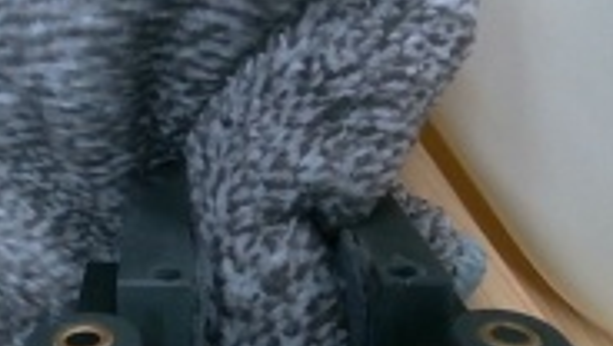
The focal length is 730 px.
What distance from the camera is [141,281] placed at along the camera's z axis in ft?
0.227

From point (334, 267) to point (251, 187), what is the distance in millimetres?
13

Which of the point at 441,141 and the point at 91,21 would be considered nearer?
the point at 91,21

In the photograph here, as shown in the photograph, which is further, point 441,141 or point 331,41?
point 441,141

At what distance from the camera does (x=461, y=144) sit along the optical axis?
0.146m

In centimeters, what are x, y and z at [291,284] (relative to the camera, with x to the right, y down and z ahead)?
(-0.2, 1.2, 7.9)

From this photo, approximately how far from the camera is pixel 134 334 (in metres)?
0.065

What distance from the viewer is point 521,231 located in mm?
137

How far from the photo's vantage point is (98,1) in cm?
7.9

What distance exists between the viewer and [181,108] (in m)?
0.087

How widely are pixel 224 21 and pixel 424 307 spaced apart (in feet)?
0.124

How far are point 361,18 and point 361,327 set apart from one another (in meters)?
0.033

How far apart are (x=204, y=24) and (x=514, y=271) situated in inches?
3.29

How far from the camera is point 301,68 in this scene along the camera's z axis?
0.083m

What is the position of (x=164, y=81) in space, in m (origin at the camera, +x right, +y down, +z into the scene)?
(-0.017, -0.011, 0.085)

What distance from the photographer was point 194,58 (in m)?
0.084

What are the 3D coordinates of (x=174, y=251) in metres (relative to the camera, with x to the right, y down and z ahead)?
(-0.014, 0.008, 0.075)

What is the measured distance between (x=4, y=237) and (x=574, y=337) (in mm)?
102

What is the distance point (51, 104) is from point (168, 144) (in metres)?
0.015

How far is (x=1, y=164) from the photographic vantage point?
8.4 cm
